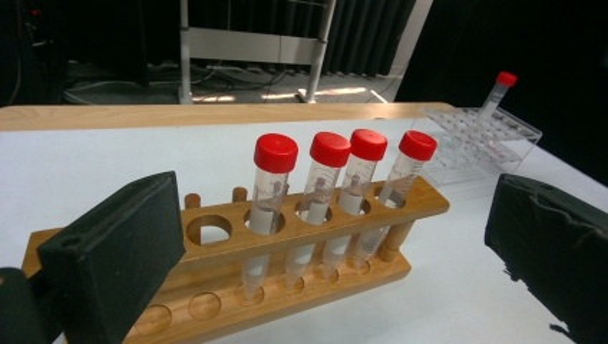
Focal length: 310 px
[request] Is the red cap at (276,155)'s width bigger than 3 centimetres?
Options: Yes | No
[reply] No
[request] Check which of the red cap at (276,155) and the rack at (200,310) is farther from the camera.
Options: the red cap | the rack
[reply] the rack
